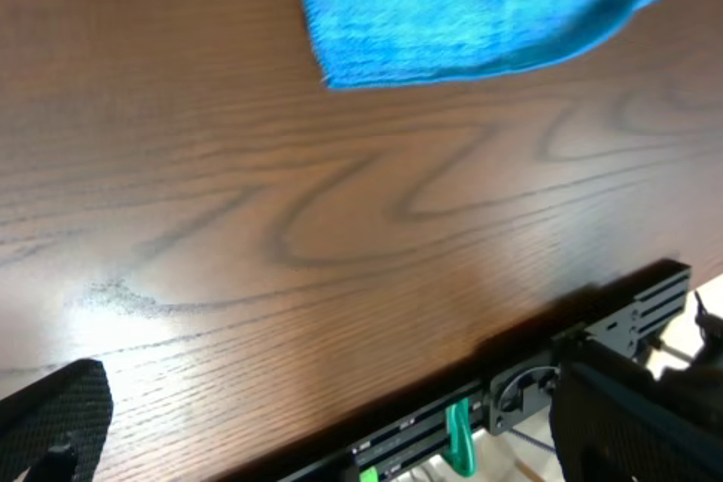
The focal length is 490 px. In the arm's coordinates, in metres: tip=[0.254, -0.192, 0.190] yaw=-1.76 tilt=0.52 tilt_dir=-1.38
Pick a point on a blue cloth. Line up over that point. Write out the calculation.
Blue cloth: at (430, 12)
Going straight down, the gripper lands at: (151, 187)
Gap right in the image ≈ 0.176 m
Gap up in the image ≈ 0.101 m
Image right, in the arm's axes = (cos(yaw), sin(yaw)) = (cos(-1.76), sin(-1.76)) = (-0.188, -0.982)
Image up, in the arm's axes = (-sin(yaw), cos(yaw)) = (0.982, -0.188)
Move = gap right × image right + gap up × image up = 0.176 × (-0.188, -0.982) + 0.101 × (0.982, -0.188) = (0.066, -0.192) m
Target = tip + move = (0.254, -0.192) + (0.066, -0.192) = (0.320, -0.384) m
Length of the move = √(0.066² + (-0.192)²) = 0.203 m
Already lined up (within 0.02 m)? 0.203 ≥ 0.02, so no
